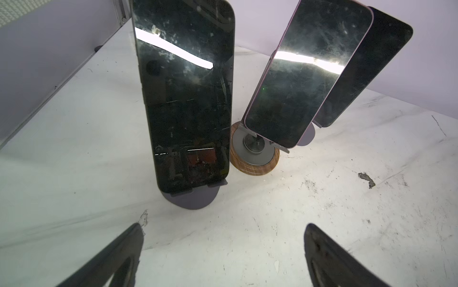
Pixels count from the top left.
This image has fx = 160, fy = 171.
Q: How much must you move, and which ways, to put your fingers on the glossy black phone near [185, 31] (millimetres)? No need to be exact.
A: left 26, up 101 and forward 71
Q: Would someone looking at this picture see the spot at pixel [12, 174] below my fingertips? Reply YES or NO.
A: NO
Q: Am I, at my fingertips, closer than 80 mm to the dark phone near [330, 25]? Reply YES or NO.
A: NO
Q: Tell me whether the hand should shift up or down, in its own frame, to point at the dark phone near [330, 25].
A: up
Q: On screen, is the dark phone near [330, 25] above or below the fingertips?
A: above
